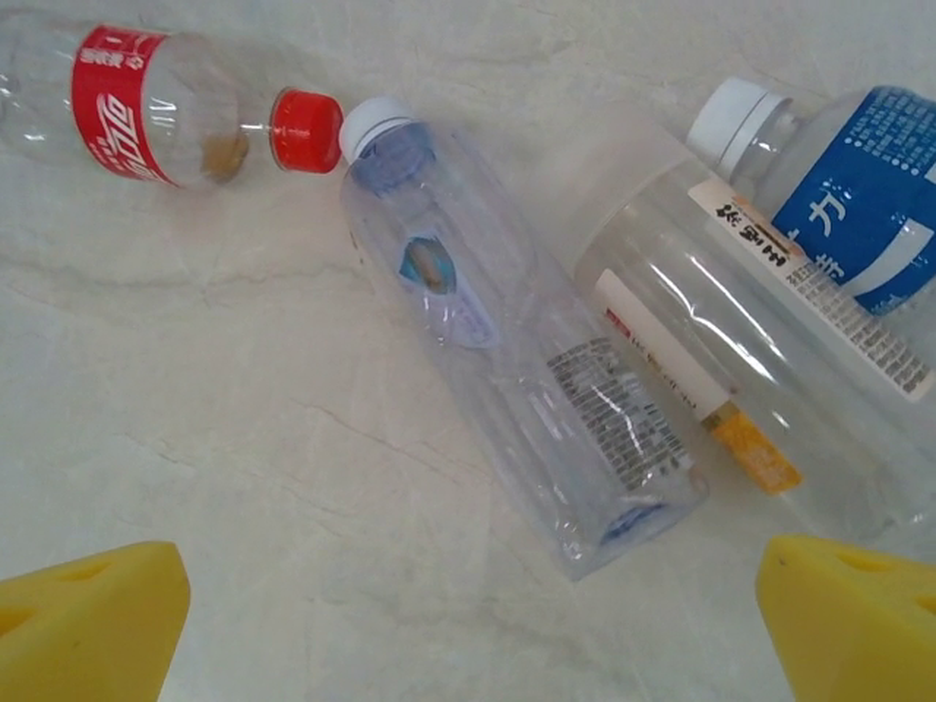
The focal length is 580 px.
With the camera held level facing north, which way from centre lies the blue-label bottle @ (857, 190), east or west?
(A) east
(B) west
(A) east
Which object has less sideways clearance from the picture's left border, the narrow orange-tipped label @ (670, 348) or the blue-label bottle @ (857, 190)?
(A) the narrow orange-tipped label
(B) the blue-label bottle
(A) the narrow orange-tipped label
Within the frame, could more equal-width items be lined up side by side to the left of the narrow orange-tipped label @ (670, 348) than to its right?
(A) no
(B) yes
(B) yes
